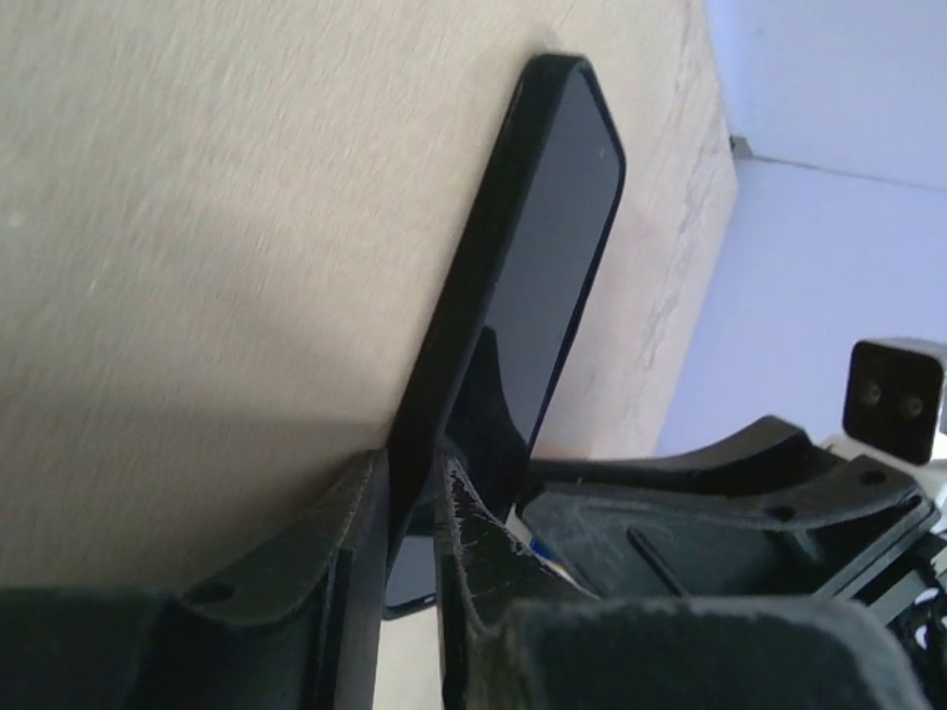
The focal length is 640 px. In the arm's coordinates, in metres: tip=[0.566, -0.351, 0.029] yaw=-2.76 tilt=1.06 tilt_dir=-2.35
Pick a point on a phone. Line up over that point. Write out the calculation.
Phone: pixel (496, 343)
Where the gripper would land: (409, 464)
Error right in the image ≈ 0.033 m
Error up in the image ≈ 0.019 m
Image right, in the arm's axes = (cos(yaw), sin(yaw)) = (cos(-2.76), sin(-2.76)) = (-0.928, -0.372)
Image up, in the arm's axes = (-sin(yaw), cos(yaw)) = (0.372, -0.928)
Move = error right · image right + error up · image up = 0.033 · (-0.928, -0.372) + 0.019 · (0.372, -0.928) = (-0.024, -0.030) m
New position = tip + move = (0.566, -0.351) + (-0.024, -0.030) = (0.542, -0.381) m
Length of the move = √((-0.024)² + (-0.030)²) = 0.038 m
Lined up already (within 0.02 m)? 0.038 ≥ 0.02, so no
